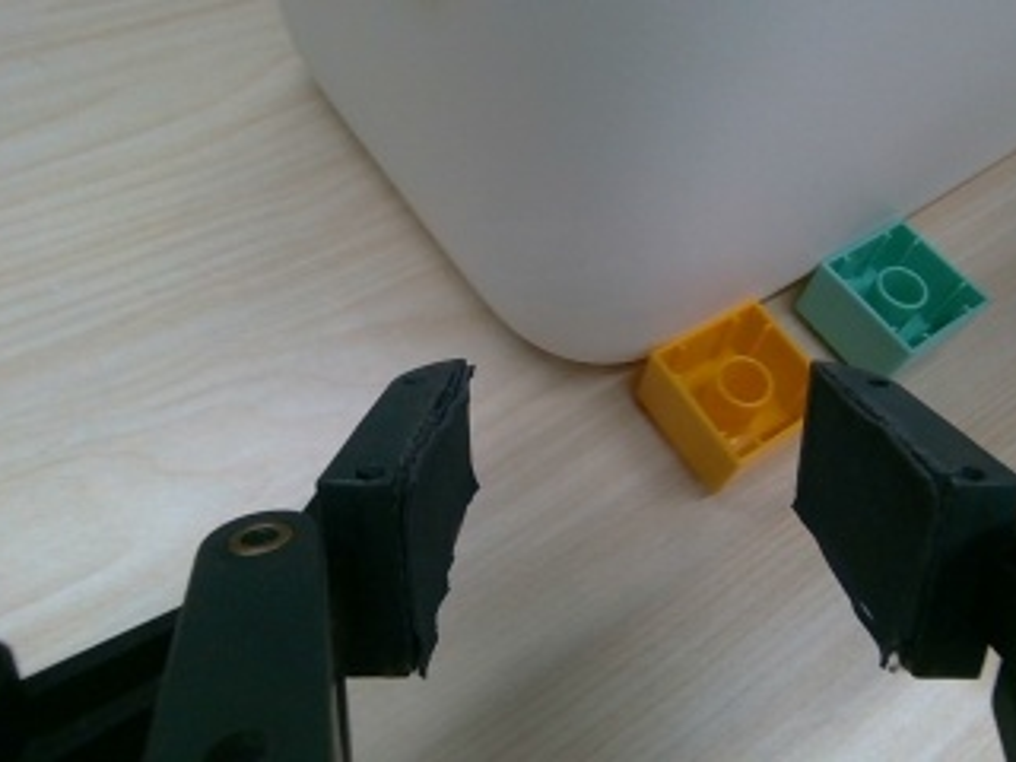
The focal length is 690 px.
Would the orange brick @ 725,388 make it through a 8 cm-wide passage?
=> Yes
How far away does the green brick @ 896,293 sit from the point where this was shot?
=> Approximately 17.9 cm
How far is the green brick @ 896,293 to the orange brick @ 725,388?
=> Approximately 5.8 cm
